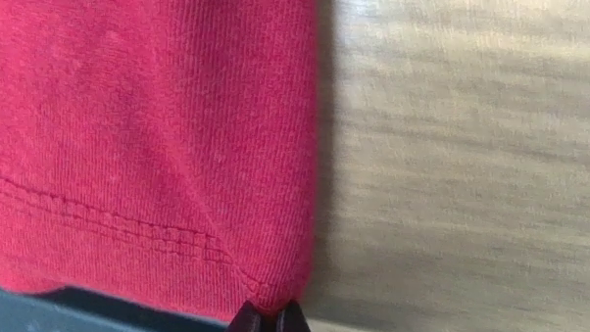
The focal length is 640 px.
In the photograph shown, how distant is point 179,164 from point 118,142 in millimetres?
15

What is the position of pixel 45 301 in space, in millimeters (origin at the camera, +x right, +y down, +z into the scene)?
(-78, 42, 197)

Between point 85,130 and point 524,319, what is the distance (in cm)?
9.8

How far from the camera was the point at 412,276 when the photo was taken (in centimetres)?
13.2

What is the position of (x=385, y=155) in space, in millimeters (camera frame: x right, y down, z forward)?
(16, -2, 116)

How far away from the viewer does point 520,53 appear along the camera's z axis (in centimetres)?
9.7

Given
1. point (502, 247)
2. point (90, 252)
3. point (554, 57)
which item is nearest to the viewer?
point (554, 57)

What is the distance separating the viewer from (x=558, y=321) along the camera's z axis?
12.5cm

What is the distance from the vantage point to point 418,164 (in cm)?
11.5

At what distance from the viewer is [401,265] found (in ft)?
0.430

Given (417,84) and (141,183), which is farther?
(141,183)

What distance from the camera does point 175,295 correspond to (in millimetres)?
141

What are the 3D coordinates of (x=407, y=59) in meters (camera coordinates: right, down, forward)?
(0.018, -0.017, 0.104)

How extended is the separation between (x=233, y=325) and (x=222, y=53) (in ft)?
0.168

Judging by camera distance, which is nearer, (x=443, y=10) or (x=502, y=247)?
(x=443, y=10)

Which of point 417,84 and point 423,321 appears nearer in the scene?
point 417,84

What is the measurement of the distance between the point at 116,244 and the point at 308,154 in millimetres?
51

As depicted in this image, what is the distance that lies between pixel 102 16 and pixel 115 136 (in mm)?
24

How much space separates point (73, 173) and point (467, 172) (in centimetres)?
8.1

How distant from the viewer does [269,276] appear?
130 mm

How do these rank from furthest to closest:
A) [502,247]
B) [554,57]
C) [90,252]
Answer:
[90,252], [502,247], [554,57]

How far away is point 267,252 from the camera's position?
127 mm

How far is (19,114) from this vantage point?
5.35 inches
